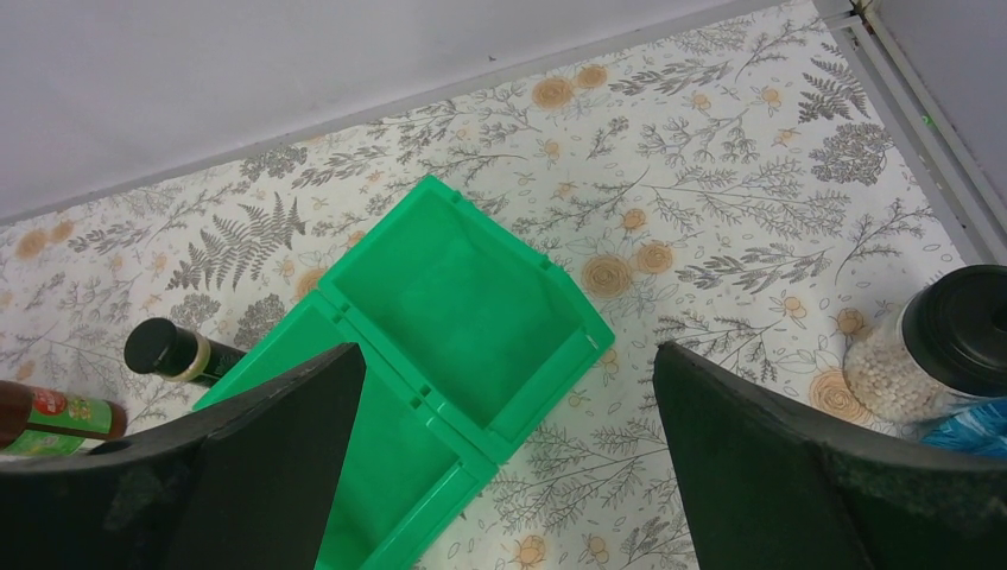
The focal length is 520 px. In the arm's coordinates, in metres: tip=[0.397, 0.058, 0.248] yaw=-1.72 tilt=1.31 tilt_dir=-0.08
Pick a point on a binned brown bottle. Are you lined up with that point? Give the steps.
Binned brown bottle: at (50, 420)
Spot straight below the gripper: (587, 452)
Error right in the picture: about -0.413 m
Error up in the picture: about 0.026 m
Picture right, in the arm's axes = (cos(yaw), sin(yaw)) = (cos(-1.72), sin(-1.72)) = (-0.149, -0.989)
Picture up, in the arm's axes = (-sin(yaw), cos(yaw)) = (0.989, -0.149)
Move = error right * picture right + error up * picture up = -0.413 * (-0.149, -0.989) + 0.026 * (0.989, -0.149) = (0.087, 0.405) m
Goal = tip + move = (0.397, 0.058) + (0.087, 0.405) = (0.484, 0.463) m
Length of the move = sqrt(0.087^2 + 0.405^2) = 0.414 m
Lined up (within 0.02 m)? 0.414 >= 0.02, so no
